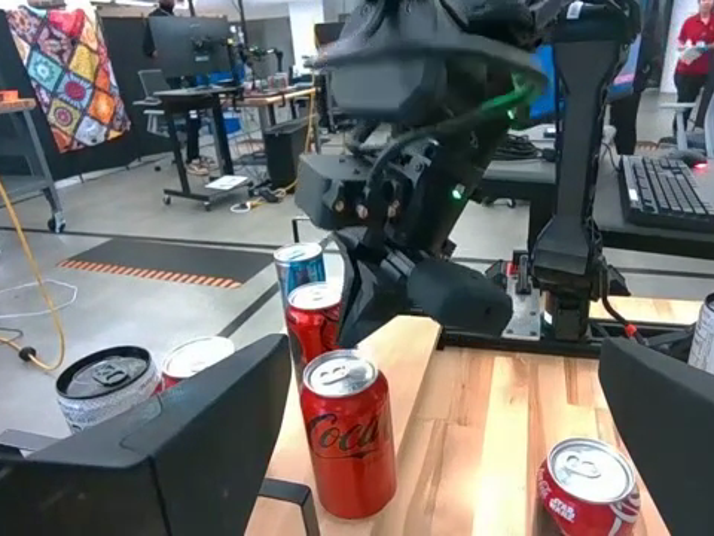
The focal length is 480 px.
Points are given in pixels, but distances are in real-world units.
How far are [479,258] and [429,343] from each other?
8.334 ft

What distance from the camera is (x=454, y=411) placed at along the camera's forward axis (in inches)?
21.13

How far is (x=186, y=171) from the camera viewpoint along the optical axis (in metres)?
4.89

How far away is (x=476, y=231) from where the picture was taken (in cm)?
344.4

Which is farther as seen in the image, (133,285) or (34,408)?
(133,285)

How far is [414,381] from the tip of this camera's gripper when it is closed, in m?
0.43

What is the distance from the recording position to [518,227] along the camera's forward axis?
11.373 feet

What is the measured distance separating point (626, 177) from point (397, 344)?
0.71 meters

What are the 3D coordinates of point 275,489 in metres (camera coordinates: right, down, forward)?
(-0.040, 0.111, 0.245)

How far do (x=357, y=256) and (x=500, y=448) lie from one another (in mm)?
282

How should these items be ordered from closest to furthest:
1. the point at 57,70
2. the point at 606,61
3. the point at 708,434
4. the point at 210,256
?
the point at 708,434 → the point at 606,61 → the point at 210,256 → the point at 57,70

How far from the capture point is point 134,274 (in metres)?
3.17

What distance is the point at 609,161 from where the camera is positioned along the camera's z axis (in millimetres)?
1194

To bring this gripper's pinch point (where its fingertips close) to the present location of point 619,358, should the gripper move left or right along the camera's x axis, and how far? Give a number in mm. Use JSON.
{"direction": "right", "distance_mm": 33}

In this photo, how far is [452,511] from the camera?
42.0 cm

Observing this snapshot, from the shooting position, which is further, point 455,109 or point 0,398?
point 0,398

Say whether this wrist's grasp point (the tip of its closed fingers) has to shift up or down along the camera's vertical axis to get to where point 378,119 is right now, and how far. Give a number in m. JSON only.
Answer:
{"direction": "up", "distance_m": 0.097}

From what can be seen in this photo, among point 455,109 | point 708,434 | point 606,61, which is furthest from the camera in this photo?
point 606,61

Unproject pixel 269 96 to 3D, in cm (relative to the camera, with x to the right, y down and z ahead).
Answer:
(-80.9, -162.0, 464.8)

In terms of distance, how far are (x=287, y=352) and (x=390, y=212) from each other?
201 millimetres

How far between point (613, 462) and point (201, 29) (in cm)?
451.9

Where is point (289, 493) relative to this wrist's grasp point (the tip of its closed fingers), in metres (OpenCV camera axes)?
(-0.054, 0.092, 0.135)

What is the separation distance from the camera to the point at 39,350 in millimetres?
2428

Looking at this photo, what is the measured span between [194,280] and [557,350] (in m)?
2.72

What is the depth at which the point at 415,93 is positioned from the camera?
230mm

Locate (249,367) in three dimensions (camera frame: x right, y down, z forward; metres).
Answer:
(-0.019, 0.018, 0.088)

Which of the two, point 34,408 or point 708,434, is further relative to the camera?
point 34,408
